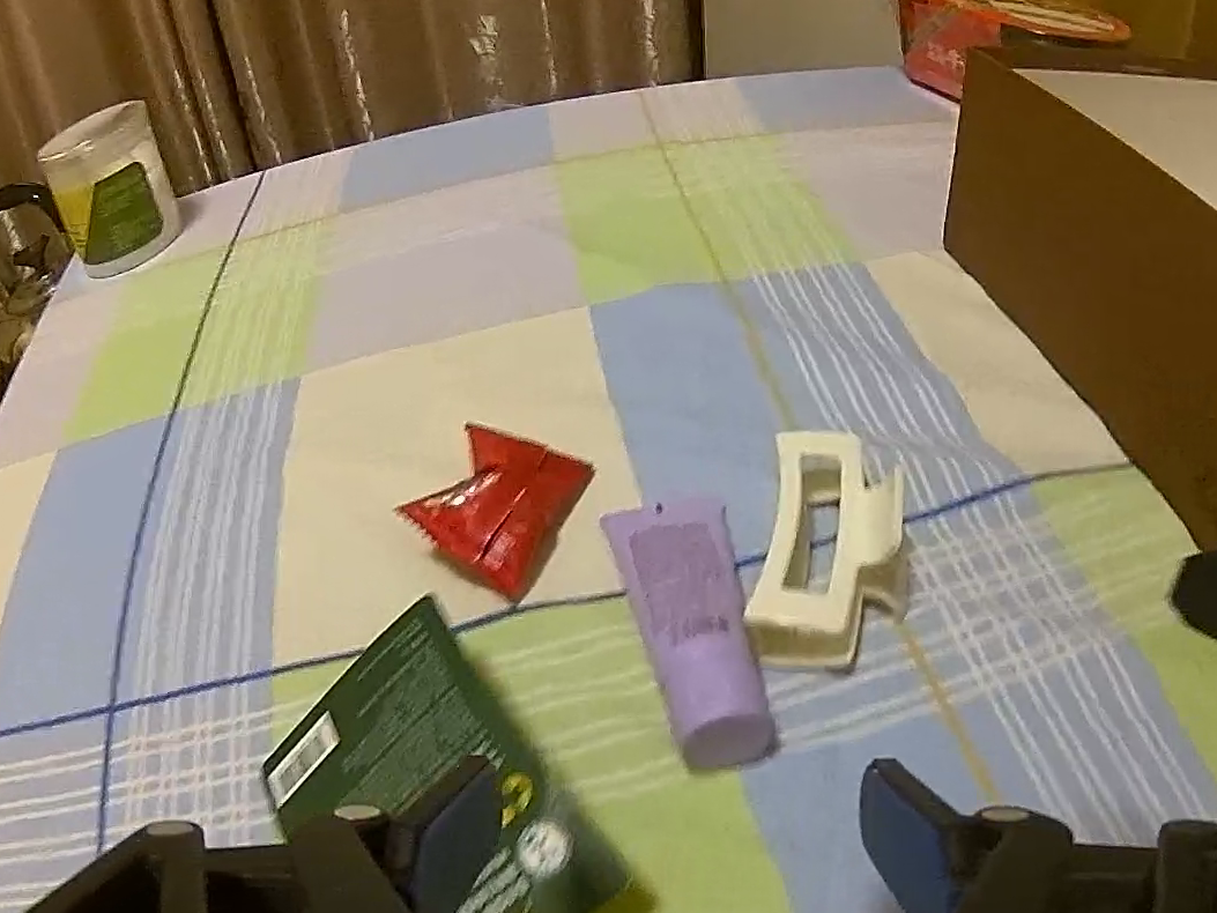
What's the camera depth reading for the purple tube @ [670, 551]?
28.9 cm
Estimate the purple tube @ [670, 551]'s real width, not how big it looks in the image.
2.9 cm
